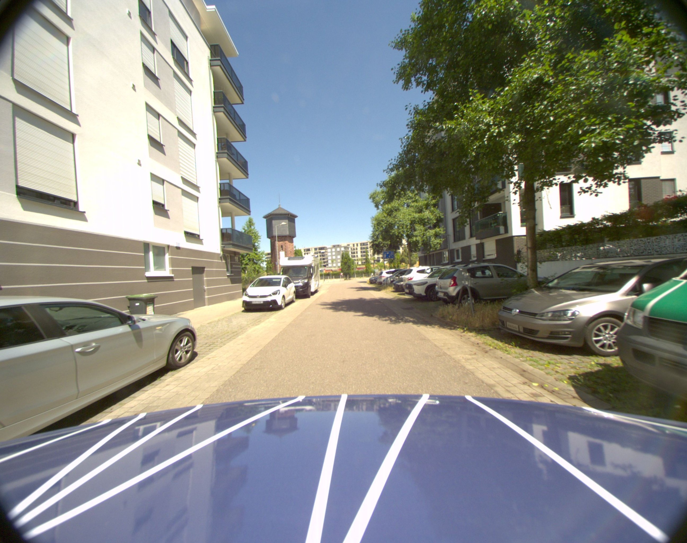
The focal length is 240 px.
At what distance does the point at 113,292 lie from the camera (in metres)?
7.86

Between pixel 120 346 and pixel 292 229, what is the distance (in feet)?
191

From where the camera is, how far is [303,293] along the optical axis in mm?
14707

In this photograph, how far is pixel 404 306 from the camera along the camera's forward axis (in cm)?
1102

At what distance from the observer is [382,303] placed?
12359 mm

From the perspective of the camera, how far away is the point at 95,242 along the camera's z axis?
7.39 m

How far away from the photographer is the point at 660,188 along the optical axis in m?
14.5

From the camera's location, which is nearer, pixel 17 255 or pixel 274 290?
pixel 17 255

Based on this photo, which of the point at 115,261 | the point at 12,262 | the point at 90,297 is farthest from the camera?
the point at 115,261

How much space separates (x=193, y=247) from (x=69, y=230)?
17.8 feet

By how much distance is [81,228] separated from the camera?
705 cm

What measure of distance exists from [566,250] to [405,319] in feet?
33.2

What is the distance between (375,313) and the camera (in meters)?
9.40

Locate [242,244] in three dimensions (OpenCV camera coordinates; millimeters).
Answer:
(-7502, -2157, 17593)

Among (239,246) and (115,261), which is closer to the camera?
(115,261)

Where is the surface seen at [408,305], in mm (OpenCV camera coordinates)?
(2980, 1437, 11273)

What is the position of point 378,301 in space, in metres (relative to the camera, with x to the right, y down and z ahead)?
(1.77, 1.47, 12.91)

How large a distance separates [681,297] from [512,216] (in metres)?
14.5

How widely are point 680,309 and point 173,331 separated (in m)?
6.41

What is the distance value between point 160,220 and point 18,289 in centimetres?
518

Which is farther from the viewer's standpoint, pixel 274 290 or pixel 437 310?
pixel 274 290

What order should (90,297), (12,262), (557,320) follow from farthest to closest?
1. (90,297)
2. (12,262)
3. (557,320)

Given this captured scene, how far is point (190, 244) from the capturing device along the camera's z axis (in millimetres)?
12017
